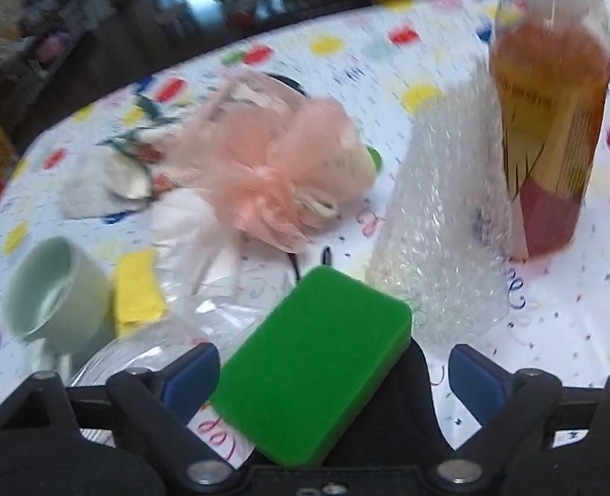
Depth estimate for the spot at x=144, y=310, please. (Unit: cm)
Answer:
Depth: 30.0 cm.
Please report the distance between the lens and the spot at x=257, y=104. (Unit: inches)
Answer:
Somewhere near 10.8 in.
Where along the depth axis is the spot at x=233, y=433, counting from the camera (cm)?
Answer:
About 25.1 cm.
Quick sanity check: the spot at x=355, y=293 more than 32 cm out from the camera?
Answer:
no
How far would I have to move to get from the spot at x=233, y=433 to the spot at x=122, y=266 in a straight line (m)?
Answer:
Around 0.167 m, point to point.
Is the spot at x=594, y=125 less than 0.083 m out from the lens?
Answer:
no
